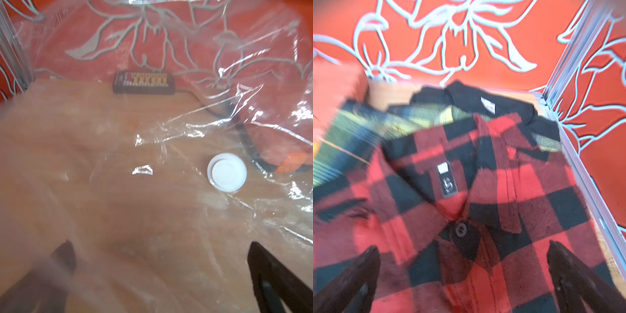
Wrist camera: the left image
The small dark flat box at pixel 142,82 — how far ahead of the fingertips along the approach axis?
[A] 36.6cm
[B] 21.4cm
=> A
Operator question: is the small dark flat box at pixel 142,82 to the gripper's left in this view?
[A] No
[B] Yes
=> B
